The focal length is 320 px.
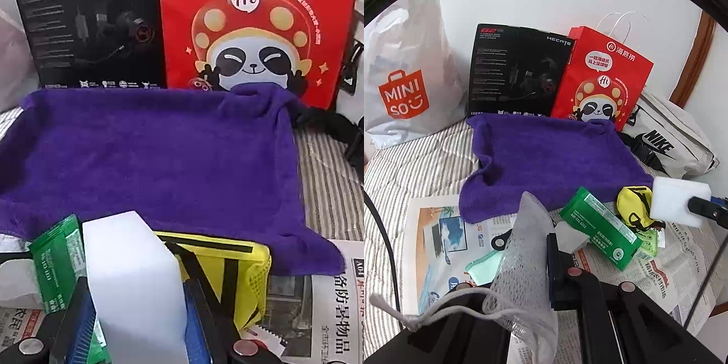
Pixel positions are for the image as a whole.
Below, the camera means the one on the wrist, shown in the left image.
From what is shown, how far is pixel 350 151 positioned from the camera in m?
0.35

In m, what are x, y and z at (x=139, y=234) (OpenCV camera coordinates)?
(-0.016, 0.021, 0.120)

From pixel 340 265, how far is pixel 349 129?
200 mm

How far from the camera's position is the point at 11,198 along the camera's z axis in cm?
31.5

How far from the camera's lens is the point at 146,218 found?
295mm

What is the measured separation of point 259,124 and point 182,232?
7.76 inches

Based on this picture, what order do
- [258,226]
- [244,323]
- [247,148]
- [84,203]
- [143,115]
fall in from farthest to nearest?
[143,115] → [247,148] → [84,203] → [258,226] → [244,323]

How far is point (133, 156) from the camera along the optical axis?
35.7 cm

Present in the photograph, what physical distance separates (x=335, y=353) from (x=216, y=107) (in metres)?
0.30

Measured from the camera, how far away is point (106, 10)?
0.36 metres

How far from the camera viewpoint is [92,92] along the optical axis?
0.41 m

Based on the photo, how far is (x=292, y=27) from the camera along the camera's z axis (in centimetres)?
32.9

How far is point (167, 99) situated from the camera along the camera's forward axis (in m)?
0.40

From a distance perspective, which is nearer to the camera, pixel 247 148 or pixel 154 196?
pixel 154 196

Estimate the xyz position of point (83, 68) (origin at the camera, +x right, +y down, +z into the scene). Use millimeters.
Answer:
(-143, -173, 437)

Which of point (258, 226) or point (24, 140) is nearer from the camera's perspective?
point (258, 226)

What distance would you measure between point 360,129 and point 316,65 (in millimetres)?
94
